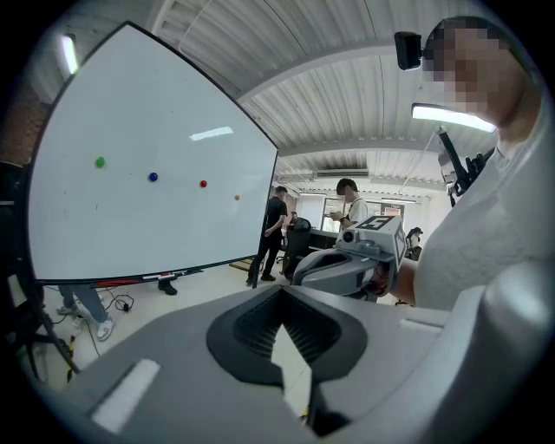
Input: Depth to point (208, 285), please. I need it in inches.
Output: Roughly 64.2 inches from the viewpoint.
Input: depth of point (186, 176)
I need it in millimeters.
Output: About 461 millimeters.
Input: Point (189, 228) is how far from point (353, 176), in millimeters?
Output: I get 3458 millimeters.
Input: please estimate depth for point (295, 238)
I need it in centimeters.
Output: About 162.2 centimeters from the camera.
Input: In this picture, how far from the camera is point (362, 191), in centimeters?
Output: Estimated at 427.6 centimeters.
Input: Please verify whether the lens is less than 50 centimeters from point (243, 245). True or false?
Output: false
